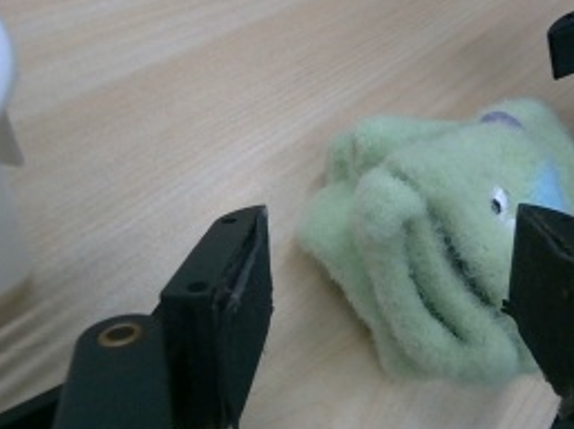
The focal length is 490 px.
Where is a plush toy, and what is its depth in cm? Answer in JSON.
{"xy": [409, 220], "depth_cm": 12.8}
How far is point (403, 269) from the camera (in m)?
0.131
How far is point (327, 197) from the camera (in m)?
0.164
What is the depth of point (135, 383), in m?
0.058
